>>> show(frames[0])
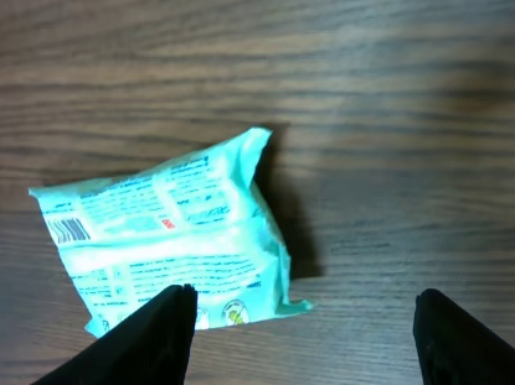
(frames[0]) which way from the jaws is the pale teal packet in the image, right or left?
left
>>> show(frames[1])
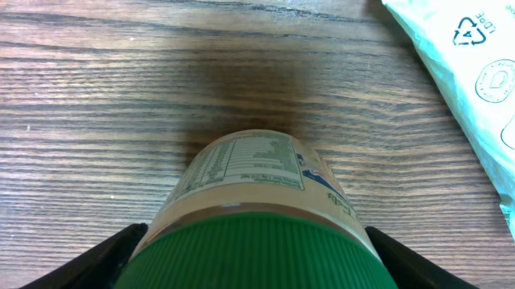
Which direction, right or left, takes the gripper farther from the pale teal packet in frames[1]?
left
